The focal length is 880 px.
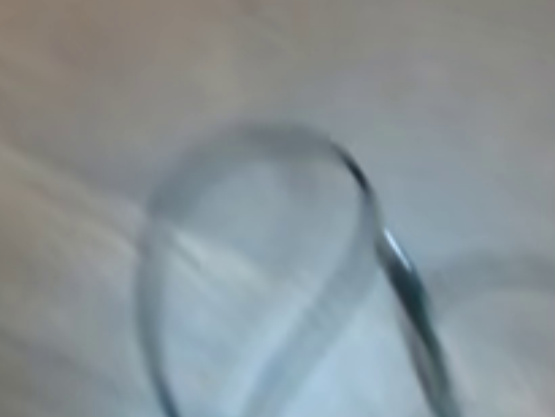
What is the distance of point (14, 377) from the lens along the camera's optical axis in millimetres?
374

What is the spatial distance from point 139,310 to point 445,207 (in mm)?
154

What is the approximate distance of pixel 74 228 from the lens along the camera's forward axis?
390mm

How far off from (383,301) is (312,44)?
0.128m

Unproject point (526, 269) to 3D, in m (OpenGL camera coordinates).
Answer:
(0.117, -0.028, -0.434)

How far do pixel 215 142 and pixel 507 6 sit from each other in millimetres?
170

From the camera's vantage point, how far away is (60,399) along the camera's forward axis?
14.85 inches

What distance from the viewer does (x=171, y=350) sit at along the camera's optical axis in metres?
0.391

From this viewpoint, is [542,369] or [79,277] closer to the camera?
[79,277]

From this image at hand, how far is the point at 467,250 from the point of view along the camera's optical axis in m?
0.429

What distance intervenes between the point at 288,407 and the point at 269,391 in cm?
1.1

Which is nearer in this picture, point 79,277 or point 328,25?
point 79,277

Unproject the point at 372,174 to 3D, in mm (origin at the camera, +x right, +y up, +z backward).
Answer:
(44, 17, -425)

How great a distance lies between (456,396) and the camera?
0.415 meters

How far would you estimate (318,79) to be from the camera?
1.403 ft

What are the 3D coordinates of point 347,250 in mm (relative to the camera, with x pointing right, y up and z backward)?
(31, -19, -416)

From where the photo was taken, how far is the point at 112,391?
382 mm

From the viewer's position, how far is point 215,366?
39.4 cm

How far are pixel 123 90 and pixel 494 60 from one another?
187 mm

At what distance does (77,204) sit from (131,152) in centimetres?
3.4
